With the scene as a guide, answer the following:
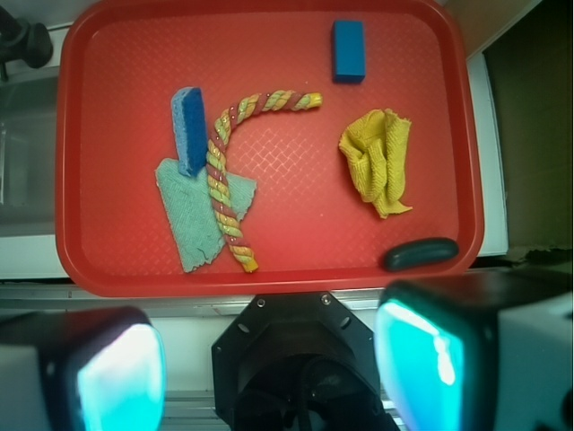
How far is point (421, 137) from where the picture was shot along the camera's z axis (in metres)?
0.294

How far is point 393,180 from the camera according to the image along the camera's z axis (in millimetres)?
250

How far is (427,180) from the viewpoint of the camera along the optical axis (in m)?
0.292

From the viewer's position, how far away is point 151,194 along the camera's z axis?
286mm

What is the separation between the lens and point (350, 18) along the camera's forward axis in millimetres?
301

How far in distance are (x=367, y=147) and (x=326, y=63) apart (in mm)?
105

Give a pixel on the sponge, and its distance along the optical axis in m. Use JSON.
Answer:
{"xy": [189, 127], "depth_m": 0.252}

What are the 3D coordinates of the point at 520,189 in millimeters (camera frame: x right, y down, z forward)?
(248, -31, 278)

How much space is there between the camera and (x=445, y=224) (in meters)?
0.292

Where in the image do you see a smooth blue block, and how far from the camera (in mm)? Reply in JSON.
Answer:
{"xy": [347, 51], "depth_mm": 285}

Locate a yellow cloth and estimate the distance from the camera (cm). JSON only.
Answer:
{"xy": [377, 162], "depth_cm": 24.3}

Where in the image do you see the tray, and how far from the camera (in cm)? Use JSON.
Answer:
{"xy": [269, 278], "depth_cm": 27.2}

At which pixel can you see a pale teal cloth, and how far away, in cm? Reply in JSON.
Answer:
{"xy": [193, 221], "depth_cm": 27.5}

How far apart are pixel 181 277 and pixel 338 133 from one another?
20.6 centimetres

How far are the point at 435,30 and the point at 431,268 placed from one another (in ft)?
0.834

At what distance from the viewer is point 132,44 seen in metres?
0.295

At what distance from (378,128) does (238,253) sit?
0.168m

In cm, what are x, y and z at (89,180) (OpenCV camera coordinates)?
(-18.2, -3.9, 28.6)

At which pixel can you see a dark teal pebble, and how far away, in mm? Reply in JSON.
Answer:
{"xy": [420, 253], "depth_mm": 271}

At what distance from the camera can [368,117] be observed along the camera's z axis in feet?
0.880
